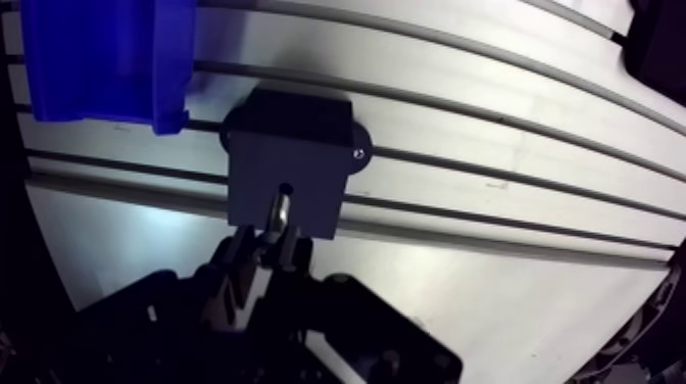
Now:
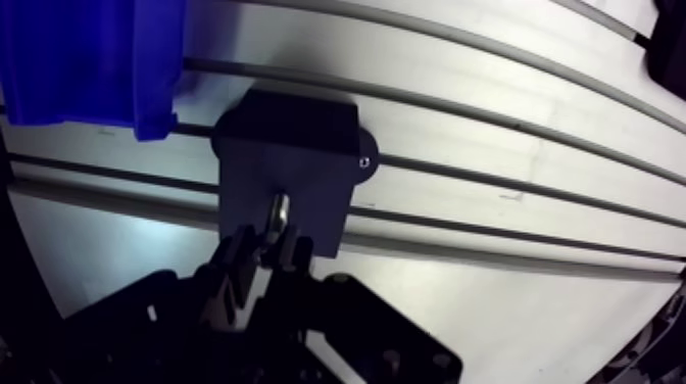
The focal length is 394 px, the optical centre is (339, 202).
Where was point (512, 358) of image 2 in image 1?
[506, 343]
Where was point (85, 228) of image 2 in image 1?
[99, 218]
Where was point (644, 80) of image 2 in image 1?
[622, 75]
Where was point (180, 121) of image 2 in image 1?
[191, 117]
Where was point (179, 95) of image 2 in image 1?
[190, 94]
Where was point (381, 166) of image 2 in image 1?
[374, 158]
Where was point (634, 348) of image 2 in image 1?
[625, 335]
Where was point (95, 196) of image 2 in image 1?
[110, 188]
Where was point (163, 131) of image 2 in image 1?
[177, 126]
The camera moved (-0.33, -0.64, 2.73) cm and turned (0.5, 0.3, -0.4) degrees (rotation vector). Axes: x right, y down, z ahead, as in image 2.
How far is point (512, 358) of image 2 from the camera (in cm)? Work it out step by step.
Match in image 1: (506, 343)
Lens distortion: too large to triangulate
Estimated depth ≈ 43.6 cm
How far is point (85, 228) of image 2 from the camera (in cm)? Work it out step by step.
Match in image 1: (99, 218)
Lens distortion: too large to triangulate
Estimated depth ≈ 30.7 cm
